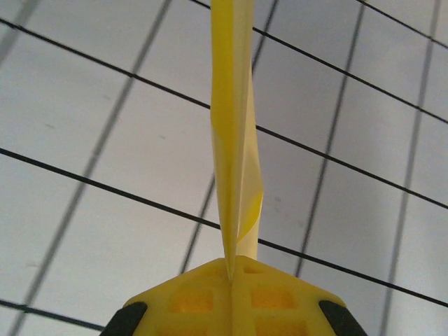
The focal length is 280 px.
Is the spot at pixel (102, 89) nearer to the camera than the spot at pixel (230, 232), or the other way round? spot at pixel (230, 232)
Please report the distance between the lens and the yellow paper located at (234, 140). (Unit: centimetres) Just the number. 9.3
Report the depth value at the spot at pixel (36, 312). (Unit: centimetres) Just the number. 19.9
How much distance separates the camera from the spot at pixel (72, 126) in centimetres? Just the number. 22.6
